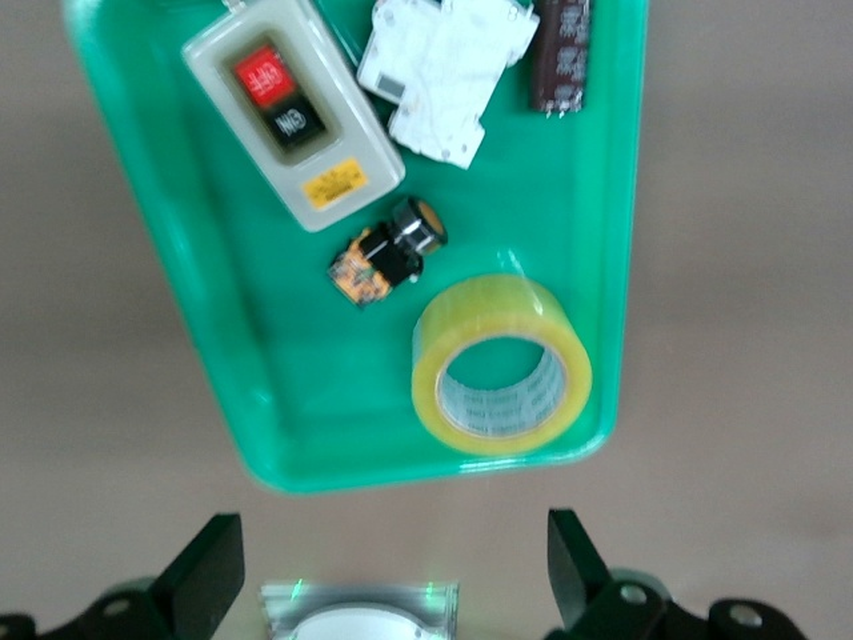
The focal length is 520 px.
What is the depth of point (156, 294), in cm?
33.5
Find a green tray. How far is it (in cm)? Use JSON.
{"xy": [309, 372], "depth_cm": 36.7}
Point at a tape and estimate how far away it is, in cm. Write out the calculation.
Location: (513, 419)
Edges: (501, 275), (501, 454)
Size in the image = 454 − 275 = 179 px
Actual size ≈ 11.9 cm
Depth = focal length × actual size ÷ size in the image = 520 × 11.9 ÷ 179 = 34.6 cm
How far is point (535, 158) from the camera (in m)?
0.295
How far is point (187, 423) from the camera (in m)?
0.391
